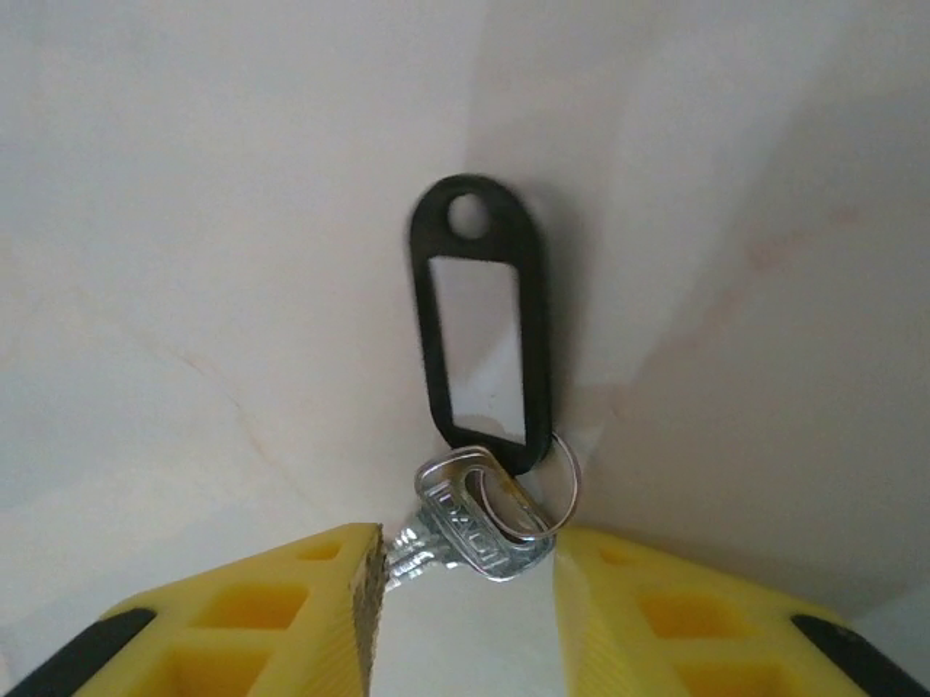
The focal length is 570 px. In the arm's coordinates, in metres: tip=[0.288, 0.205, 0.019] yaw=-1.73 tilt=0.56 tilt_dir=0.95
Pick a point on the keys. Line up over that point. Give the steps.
Keys: at (468, 526)
Spot straight below the gripper: (483, 539)
Error right in the picture ~ -0.003 m
Error up in the picture ~ 0.001 m
Picture right, in the arm's axes = (cos(yaw), sin(yaw)) = (cos(-1.73), sin(-1.73)) = (-0.159, -0.987)
Picture up, in the arm's axes = (-sin(yaw), cos(yaw)) = (0.987, -0.159)
Move = error right * picture right + error up * picture up = -0.003 * (-0.159, -0.987) + 0.001 * (0.987, -0.159) = (0.001, 0.003) m
New position = tip + move = (0.288, 0.205) + (0.001, 0.003) = (0.289, 0.208) m
Length of the move = sqrt(0.001**2 + 0.003**2) = 0.003 m
Lined up before the move (within 0.02 m)? 0.003 < 0.02, so yes
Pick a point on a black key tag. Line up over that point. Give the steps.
Black key tag: at (480, 327)
Spot straight below the gripper: (483, 539)
Error right in the picture ~ -0.004 m
Error up in the picture ~ 0.036 m
Picture right, in the arm's axes = (cos(yaw), sin(yaw)) = (cos(-1.73), sin(-1.73)) = (-0.159, -0.987)
Picture up, in the arm's axes = (-sin(yaw), cos(yaw)) = (0.987, -0.159)
Move = error right * picture right + error up * picture up = -0.004 * (-0.159, -0.987) + 0.036 * (0.987, -0.159) = (0.036, -0.002) m
New position = tip + move = (0.288, 0.205) + (0.036, -0.002) = (0.324, 0.203) m
Length of the move = sqrt(0.036**2 + (-0.002)**2) = 0.036 m
Lined up before the move (within 0.02 m)? 0.036 >= 0.02, so no
